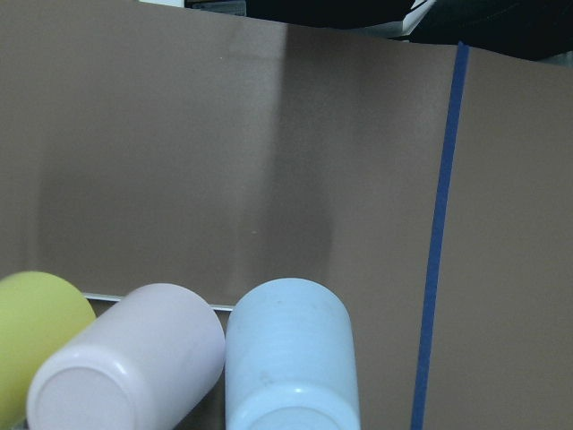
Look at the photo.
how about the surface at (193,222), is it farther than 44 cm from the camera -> No.
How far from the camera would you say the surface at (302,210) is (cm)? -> 34.0
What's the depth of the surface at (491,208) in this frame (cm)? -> 34.9
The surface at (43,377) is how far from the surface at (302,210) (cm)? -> 21.5
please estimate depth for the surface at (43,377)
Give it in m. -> 0.174
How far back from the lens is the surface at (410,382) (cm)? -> 33.6
